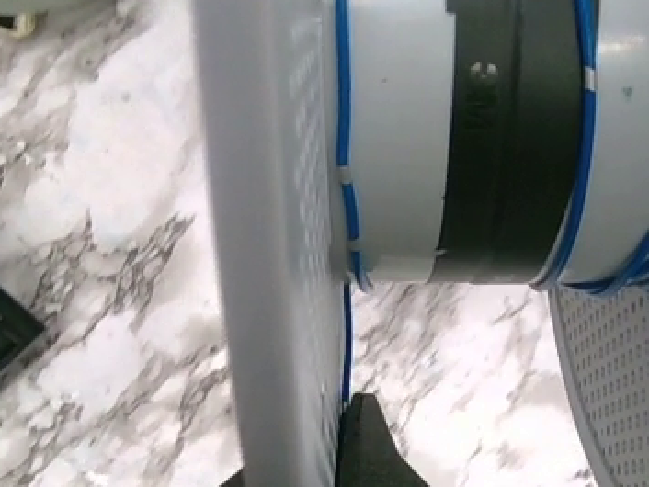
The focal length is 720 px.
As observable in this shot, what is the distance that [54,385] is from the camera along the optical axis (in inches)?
15.62

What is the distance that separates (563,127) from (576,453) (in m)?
0.39

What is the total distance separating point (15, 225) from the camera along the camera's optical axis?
415mm

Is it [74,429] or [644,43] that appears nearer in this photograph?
[644,43]

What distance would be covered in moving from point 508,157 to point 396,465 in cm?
4.5

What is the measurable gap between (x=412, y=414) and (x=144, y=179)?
210 mm

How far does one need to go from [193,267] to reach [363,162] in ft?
1.12

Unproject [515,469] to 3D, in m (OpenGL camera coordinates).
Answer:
(0.117, -0.138, -0.422)

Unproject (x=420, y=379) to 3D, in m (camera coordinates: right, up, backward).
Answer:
(0.058, -0.082, -0.427)

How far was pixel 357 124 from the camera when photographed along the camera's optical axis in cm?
9.0

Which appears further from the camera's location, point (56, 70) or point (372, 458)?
point (56, 70)

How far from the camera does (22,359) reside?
1.305 ft

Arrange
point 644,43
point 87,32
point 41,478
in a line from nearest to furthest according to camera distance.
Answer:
1. point 644,43
2. point 41,478
3. point 87,32

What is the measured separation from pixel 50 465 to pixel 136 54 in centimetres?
24.3

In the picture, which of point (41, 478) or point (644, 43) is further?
point (41, 478)

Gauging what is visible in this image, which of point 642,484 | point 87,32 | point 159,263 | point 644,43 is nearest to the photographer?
point 644,43

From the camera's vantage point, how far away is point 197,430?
401mm

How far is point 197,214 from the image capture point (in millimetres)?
432

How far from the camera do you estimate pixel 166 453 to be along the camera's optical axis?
0.40 meters

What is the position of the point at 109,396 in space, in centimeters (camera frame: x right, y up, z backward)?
(-11.9, -8.5, -39.9)

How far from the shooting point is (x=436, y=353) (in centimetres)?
43.3

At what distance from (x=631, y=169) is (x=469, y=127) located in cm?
2.2

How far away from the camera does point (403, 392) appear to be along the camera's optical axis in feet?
1.39
